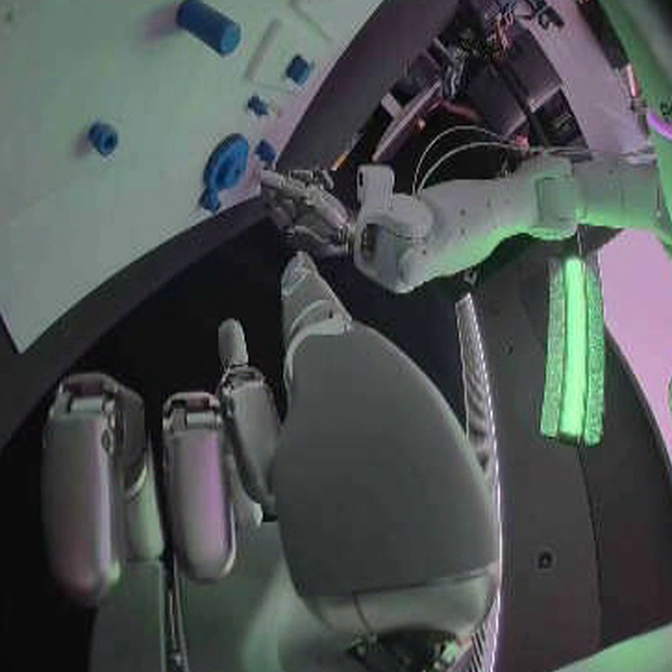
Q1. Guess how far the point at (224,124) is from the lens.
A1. Roughly 200 millimeters from the viewpoint.

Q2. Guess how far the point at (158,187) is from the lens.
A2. Roughly 174 millimeters from the viewpoint.

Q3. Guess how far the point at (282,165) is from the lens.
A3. Roughly 417 millimeters from the viewpoint.

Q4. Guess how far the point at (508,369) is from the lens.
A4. Roughly 1677 millimeters from the viewpoint.

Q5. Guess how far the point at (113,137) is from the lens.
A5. Roughly 85 millimeters from the viewpoint.

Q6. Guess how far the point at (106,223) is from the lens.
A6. Roughly 137 millimeters from the viewpoint.

